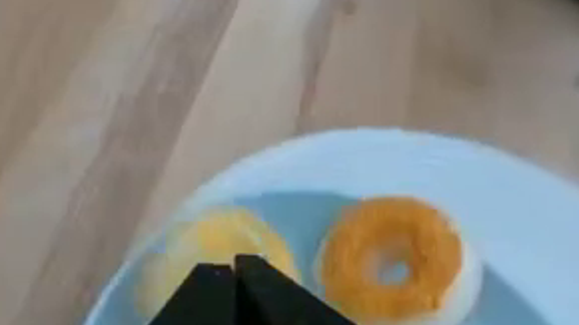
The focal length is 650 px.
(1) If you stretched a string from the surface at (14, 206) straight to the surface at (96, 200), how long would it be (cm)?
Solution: 2.7
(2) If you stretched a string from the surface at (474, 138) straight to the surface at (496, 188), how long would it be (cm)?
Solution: 3.0
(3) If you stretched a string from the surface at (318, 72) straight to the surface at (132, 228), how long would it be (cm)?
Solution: 13.3
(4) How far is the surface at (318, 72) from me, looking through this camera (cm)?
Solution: 30.2
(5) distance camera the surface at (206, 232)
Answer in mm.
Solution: 187
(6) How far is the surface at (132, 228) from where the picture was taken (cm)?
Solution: 20.2
